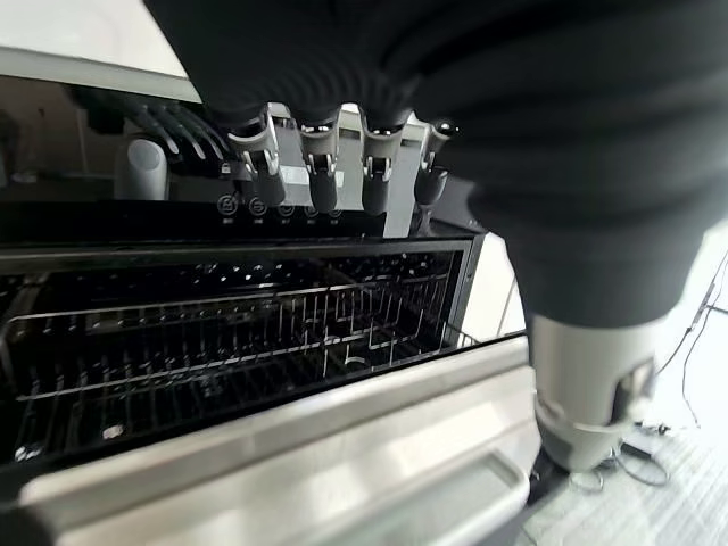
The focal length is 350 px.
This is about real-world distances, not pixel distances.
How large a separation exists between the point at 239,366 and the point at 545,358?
394 mm

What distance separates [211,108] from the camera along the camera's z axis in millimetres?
88

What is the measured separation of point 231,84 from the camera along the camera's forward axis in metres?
0.075

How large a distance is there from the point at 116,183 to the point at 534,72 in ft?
0.952

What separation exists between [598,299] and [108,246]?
30.5 cm

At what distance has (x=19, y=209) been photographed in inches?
9.00

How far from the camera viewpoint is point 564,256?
0.061 metres

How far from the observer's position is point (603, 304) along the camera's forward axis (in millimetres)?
62

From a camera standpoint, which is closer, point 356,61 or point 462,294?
point 356,61

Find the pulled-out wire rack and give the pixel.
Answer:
(226, 341)

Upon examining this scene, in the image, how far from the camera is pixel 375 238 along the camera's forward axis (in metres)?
0.385

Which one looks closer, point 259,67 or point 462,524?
point 259,67

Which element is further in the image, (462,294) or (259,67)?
(462,294)

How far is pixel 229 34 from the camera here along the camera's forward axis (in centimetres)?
6.2

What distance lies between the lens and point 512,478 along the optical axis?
8.91 inches

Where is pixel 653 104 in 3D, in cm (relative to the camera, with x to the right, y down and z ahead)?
(3.5, -2.4, 4.4)

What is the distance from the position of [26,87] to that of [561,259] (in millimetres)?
300

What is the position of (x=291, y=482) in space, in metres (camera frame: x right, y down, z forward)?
(-0.034, 0.082, 0.152)
